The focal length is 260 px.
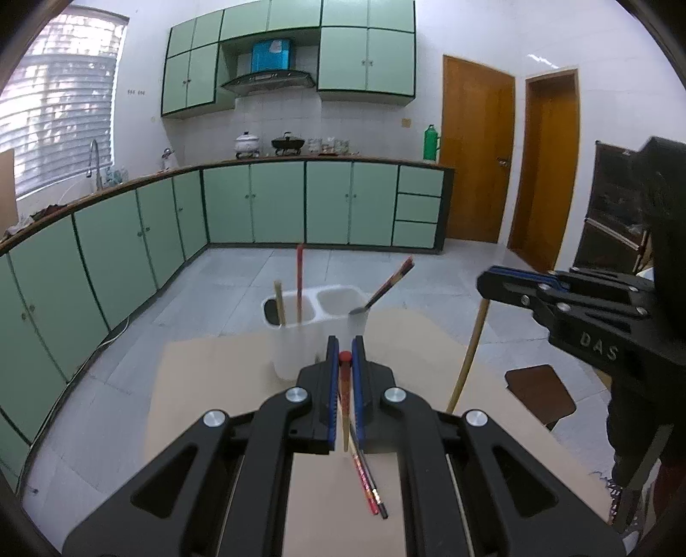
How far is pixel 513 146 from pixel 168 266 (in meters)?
3.415

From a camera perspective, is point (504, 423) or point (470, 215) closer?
point (504, 423)

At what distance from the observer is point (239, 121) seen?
2142 millimetres

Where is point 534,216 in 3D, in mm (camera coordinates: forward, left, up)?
(2223, -2029, 689)

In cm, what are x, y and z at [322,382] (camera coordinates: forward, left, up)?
(8.7, 0.8, -3.6)

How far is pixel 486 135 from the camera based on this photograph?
2133 millimetres

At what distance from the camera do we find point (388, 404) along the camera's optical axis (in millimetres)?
74

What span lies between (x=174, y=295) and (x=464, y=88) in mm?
3109

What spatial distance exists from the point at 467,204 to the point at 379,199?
1.173 meters

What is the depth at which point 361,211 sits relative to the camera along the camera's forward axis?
6.753 ft

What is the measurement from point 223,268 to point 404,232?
148.5 cm

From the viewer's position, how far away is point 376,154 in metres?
2.314

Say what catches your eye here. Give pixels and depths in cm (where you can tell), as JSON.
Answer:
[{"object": "red stick", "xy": [299, 283]}, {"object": "spoon", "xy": [388, 285], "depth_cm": 32.9}, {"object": "holder", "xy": [317, 309], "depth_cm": 35.3}, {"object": "red-tipped chopstick", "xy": [344, 386]}, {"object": "pale stick", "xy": [280, 306]}, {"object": "table", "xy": [215, 377], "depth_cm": 37.4}]

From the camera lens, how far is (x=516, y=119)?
78.08 inches

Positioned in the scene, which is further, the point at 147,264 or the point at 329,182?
the point at 329,182

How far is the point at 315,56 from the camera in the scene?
1.822 meters

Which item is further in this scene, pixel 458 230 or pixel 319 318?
pixel 458 230

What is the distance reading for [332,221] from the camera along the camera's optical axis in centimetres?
210.5
